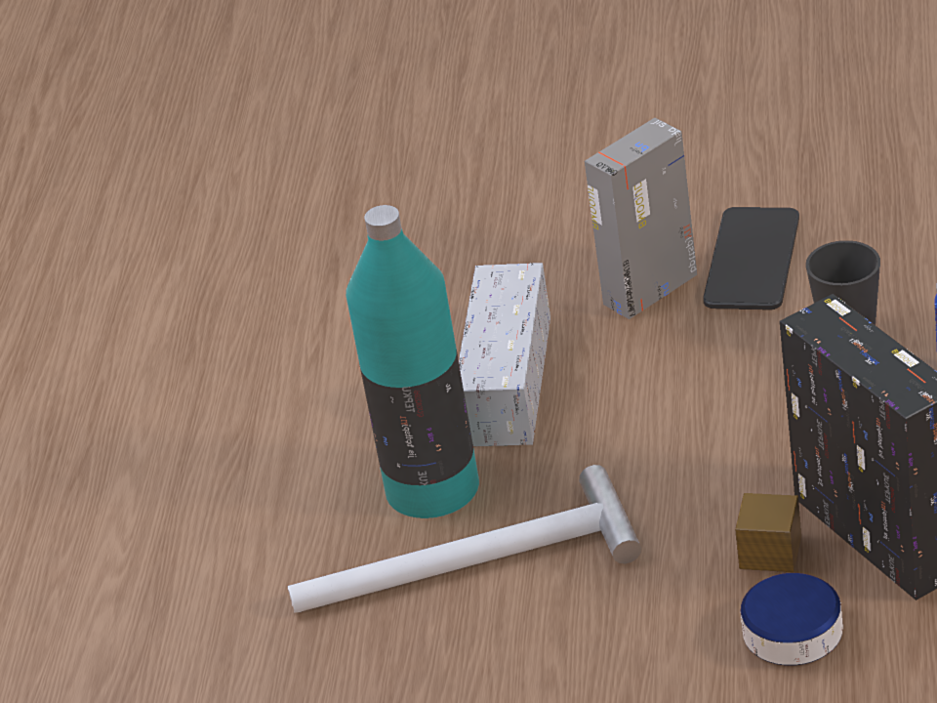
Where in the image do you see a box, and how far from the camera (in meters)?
(505, 352), 2.795 meters

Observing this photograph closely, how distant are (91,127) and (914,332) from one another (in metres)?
0.999

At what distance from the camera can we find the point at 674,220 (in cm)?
290.5

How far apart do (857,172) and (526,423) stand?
51.6 cm

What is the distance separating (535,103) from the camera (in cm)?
324.4

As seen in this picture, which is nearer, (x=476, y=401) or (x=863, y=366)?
(x=863, y=366)

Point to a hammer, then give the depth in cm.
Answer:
[484, 548], 265.6 cm

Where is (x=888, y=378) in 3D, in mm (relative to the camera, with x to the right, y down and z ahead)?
(349, 22, 2477)

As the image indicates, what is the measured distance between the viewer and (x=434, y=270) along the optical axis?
2612mm

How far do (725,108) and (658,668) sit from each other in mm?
845

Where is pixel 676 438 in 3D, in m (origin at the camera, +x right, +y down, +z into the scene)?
(0.194, 0.081, 2.771)

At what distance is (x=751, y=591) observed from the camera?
2546 millimetres

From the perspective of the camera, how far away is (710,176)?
3094mm

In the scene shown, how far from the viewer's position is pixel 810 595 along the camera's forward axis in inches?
99.71

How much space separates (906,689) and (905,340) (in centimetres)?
46.7

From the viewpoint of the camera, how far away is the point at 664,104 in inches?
126.35

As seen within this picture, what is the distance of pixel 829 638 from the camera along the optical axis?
8.234 ft

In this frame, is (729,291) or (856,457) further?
(729,291)
